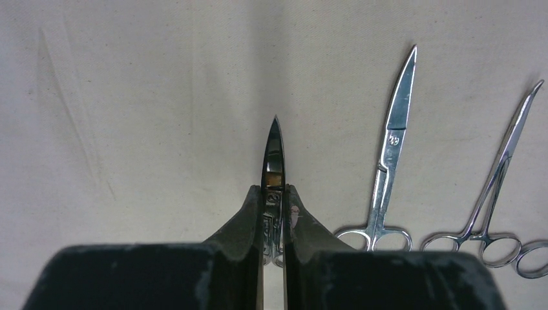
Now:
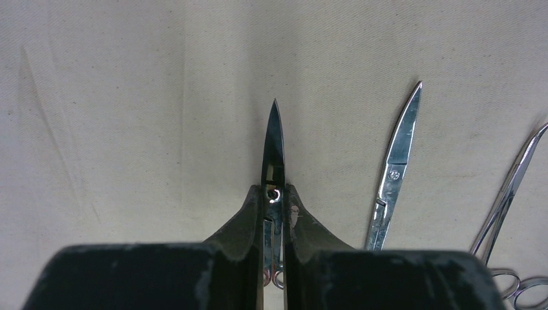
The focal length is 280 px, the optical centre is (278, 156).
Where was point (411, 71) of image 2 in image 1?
[405, 35]
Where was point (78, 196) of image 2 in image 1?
[94, 173]
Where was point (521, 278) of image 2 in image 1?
[523, 242]
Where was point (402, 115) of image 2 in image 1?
[399, 81]
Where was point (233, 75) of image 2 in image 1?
[237, 47]
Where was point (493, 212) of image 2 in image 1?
[491, 175]
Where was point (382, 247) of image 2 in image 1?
[386, 215]
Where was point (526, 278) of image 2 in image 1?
[527, 241]
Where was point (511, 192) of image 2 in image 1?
[508, 154]
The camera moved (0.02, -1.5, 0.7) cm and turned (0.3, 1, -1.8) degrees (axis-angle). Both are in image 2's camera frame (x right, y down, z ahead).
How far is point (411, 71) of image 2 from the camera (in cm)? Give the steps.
Same point in image 1: (405, 35)
Lens distortion: small
With the camera's turn undone = (405, 35) rotated by (-0.3, -1, 1.8) degrees = (403, 42)
Parallax in y = 42 - 71 = -29 px
Pixels from centre = 42 - 156 = -114 px
Depth = (focal length × move down - pixels from centre × move ahead) / parallax = (280 × (-1.5) - (-114) × 0.7) / (-29) = (-420 - (-79.8)) / (-29) = -340.2 / (-29) = 11.7 cm
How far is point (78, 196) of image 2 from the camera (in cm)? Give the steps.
Same point in image 1: (94, 173)
Lens distortion: small
With the camera's turn undone = (94, 173) rotated by (-0.3, -1, 1.8) degrees = (86, 169)
Parallax in y = 169 - 196 = -27 px
Pixels from centre = 169 - 156 = 13 px
Depth = (focal length × move down - pixels from centre × move ahead) / parallax = (280 × (-1.5) - 13 × 0.7) / (-27) = (-420 - 9.1) / (-27) = -429.1 / (-27) = 15.9 cm
